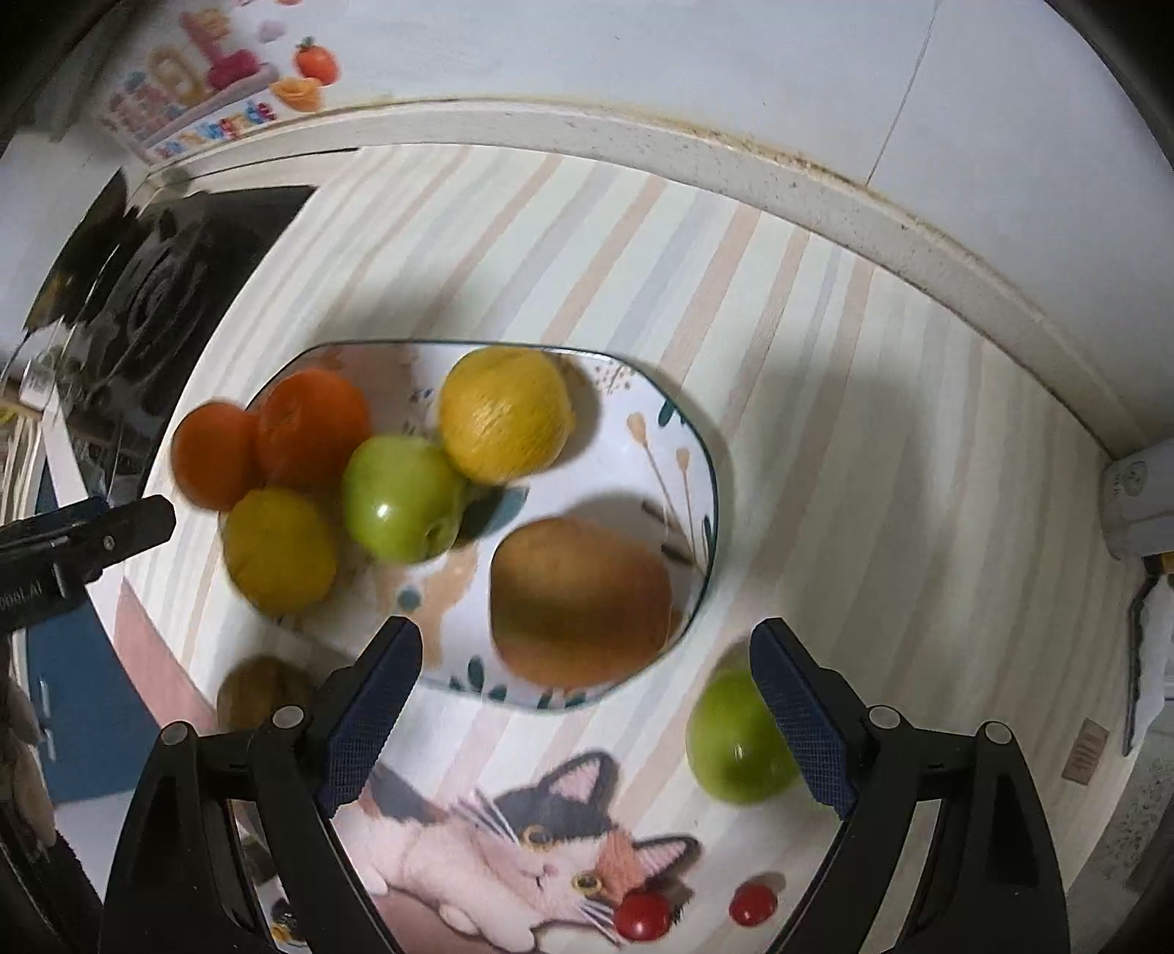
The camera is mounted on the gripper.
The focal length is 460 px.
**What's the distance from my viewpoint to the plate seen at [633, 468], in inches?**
Around 8.1 in

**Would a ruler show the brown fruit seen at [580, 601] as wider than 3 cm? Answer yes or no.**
Yes

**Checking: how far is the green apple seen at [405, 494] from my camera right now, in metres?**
Around 0.170 m

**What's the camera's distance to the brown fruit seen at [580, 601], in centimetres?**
Around 14.1 cm

